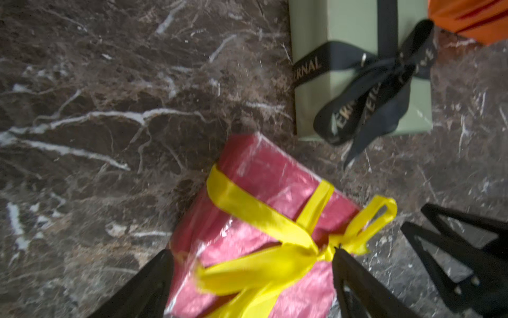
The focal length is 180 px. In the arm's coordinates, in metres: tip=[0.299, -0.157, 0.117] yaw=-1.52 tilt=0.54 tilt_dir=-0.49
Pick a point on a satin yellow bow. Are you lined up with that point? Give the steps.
Satin yellow bow: pixel (261, 266)
Spot straight below the gripper: (238, 234)
Error right in the image ≈ 0.017 m
Error up in the image ≈ -0.024 m
Image right, in the arm's axes = (cos(yaw), sin(yaw)) = (cos(-1.52), sin(-1.52)) = (0.051, -0.999)
Image up, in the arm's axes = (-sin(yaw), cos(yaw)) = (0.999, 0.051)
Move = error right · image right + error up · image up = 0.017 · (0.051, -0.999) + (-0.024) · (0.999, 0.051) = (-0.023, -0.018) m
New position = tip + move = (0.299, -0.157) + (-0.023, -0.018) = (0.276, -0.175) m
Length of the move = √((-0.023)² + (-0.018)²) = 0.029 m
Lined up (within 0.02 m)? 0.029 ≥ 0.02, so no
